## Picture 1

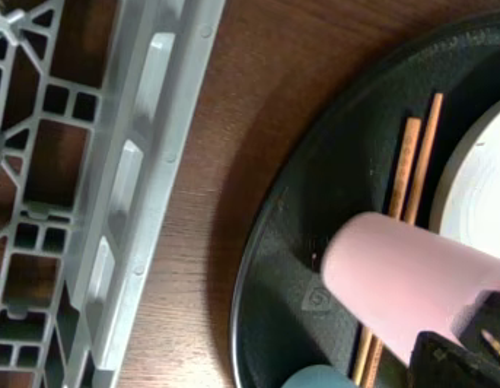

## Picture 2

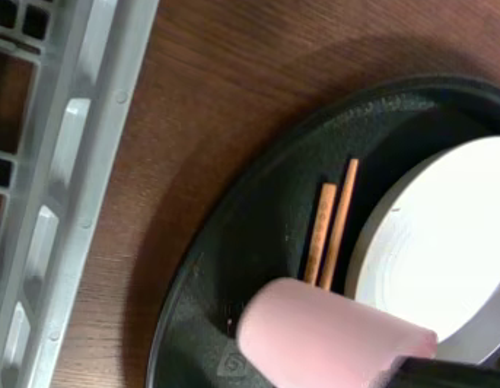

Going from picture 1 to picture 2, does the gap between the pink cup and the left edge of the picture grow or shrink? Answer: Shrink
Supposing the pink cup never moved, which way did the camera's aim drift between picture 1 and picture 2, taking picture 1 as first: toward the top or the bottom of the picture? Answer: The top
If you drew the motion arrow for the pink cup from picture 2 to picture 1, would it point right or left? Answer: Right
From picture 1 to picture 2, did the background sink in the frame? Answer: Yes
